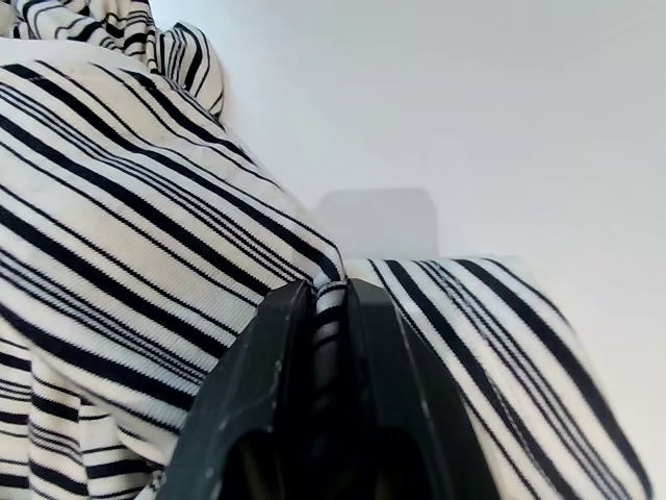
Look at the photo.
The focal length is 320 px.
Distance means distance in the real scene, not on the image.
how far away is the point at (81, 86) from the point at (54, 402)
A rough figure will do. around 5 inches
Which has the lower depth value, the point at (291, 169) or the point at (104, 215)? the point at (104, 215)
Depth order question: does the point at (81, 86) come after the point at (142, 329) going away from the camera? Return a boolean. true
How long would a straight line from the point at (291, 169) to the point at (170, 139) be? A rough figure will do. around 2 inches
